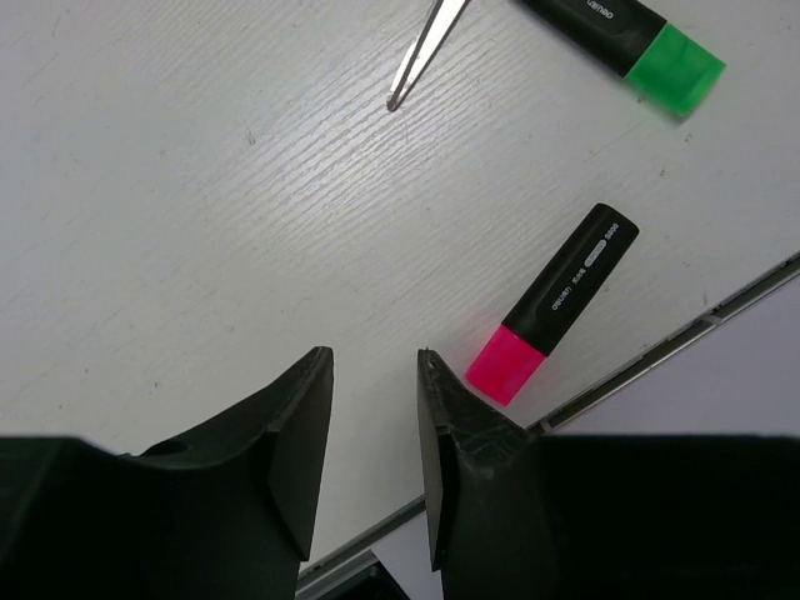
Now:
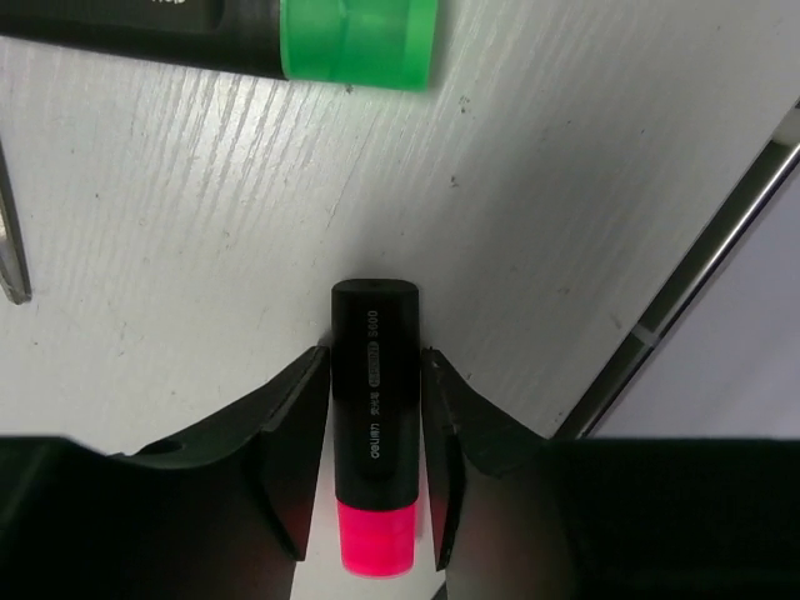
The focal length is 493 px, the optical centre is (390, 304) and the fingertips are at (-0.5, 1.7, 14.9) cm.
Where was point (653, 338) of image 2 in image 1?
[720, 321]
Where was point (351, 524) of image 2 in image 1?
[500, 344]
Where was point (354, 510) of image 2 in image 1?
[510, 334]
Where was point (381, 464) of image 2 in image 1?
[554, 316]
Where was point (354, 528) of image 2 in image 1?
[500, 347]
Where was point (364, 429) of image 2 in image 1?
[561, 287]
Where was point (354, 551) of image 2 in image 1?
[487, 365]
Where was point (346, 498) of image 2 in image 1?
[511, 324]
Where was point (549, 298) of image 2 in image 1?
[677, 264]
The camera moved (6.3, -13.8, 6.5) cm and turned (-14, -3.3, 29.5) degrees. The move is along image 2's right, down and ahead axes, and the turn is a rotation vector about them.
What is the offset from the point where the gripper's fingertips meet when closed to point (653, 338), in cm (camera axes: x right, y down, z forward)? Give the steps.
Match in image 1: (720, 321)
Lens distortion: small
With the camera's turn undone = (720, 321) rotated by (14, 3.3, -29.5) degrees = (715, 9)
Shift in y = 9 - 338 = -329 px
Pixels from centre = 9 - 304 = -295 px
Depth = (focal length * move down - pixels from centre * move ahead) / shift = (493 * (-13.8) - (-295) * 6.5) / (-329) = (-6803.4 - (-1917.5)) / (-329) = -4885.9 / (-329) = 14.9 cm
Right of the camera = (x - centre x) * depth / focal length = (653 - 390) * 14.9 / 493 = 7.9 cm
Down from the camera = (y - centre y) * depth / focal length = (338 - 304) * 14.9 / 493 = 1.0 cm
Offset = (right, down, depth) - fingertips = (7.9, 1.0, 14.9) - (-0.5, 1.7, 14.9) = (8.4, -0.7, 0.0) cm
Is that point where the fingertips would close? no
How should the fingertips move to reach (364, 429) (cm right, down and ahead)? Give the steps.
Match in image 1: (561, 287)
Lens distortion: small
With the camera's turn undone = (561, 287) rotated by (14, 3.3, -29.5) degrees = (539, 68)
Shift in y = 68 - 429 = -361 px
Pixels from centre = 68 - 304 = -236 px
Depth = (focal length * move down - pixels from centre * move ahead) / shift = (493 * (-13.8) - (-236) * 6.5) / (-361) = (-6803.4 - (-1534)) / (-361) = -5269.4 / (-361) = 14.6 cm
Right of the camera = (x - centre x) * depth / focal length = (364 - 390) * 14.6 / 493 = -0.8 cm
Down from the camera = (y - centre y) * depth / focal length = (429 - 304) * 14.6 / 493 = 3.7 cm
Offset = (right, down, depth) - fingertips = (-0.8, 3.7, 14.6) - (-0.5, 1.7, 14.9) = (-0.3, 2.0, -0.3) cm
Is that point where the fingertips would close? maybe
